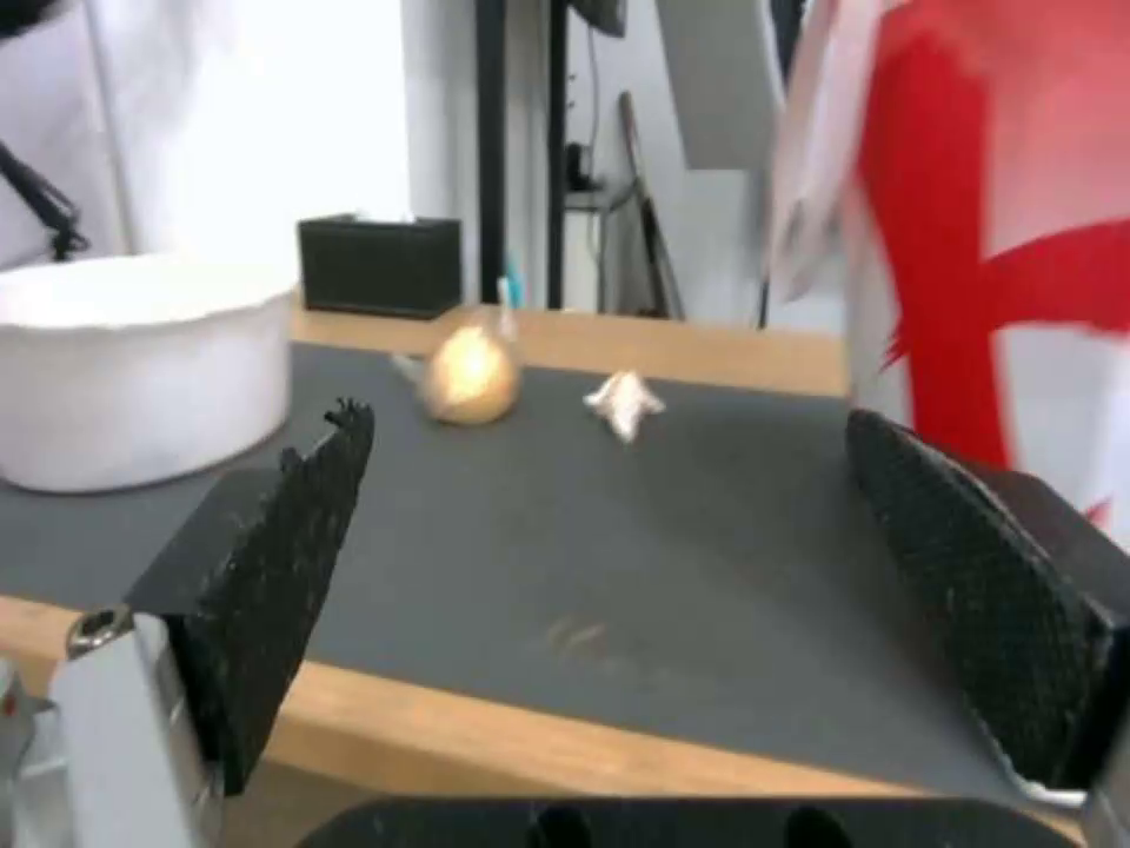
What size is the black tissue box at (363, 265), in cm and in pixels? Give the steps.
Physical size ≈ 22.0 cm
Edge pixels: (301, 263), (460, 270)
Size in the image = √((460 − 301)² + (270 − 263)²) = 159 px
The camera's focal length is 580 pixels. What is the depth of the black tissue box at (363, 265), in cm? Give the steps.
Depth = focal length × physical size ÷ size in the image = 580 × 22.0 ÷ 159 = 80.3 cm
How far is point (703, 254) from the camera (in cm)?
296.7
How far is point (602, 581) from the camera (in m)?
0.328
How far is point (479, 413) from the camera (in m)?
0.487
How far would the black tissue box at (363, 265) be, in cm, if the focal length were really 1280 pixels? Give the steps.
Depth = focal length × physical size ÷ size in the image = 1280 × 22.0 ÷ 159 = 177.1 cm
